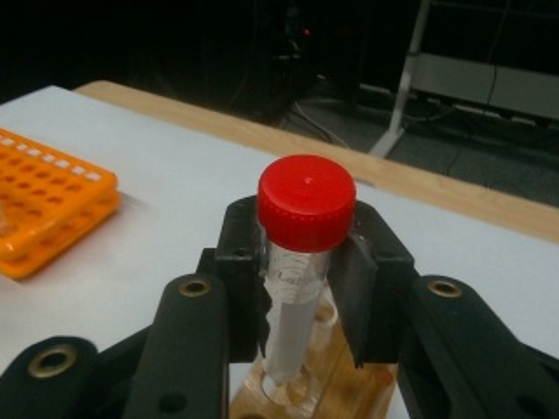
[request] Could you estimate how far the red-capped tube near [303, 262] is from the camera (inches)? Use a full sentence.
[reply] In camera coordinates, the red-capped tube near [303, 262] has a depth of 3.4 in.
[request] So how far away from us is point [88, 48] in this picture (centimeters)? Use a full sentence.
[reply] Relative to the camera, point [88, 48] sits at a depth of 136.0 cm.
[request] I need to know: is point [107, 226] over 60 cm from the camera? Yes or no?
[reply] no
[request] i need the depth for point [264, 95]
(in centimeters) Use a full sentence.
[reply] Along the camera's viewing axis, point [264, 95] is 171.6 cm out.
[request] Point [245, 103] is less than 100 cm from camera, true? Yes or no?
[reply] no
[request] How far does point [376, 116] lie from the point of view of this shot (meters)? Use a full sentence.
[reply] The distance from the camera to point [376, 116] is 1.972 m.
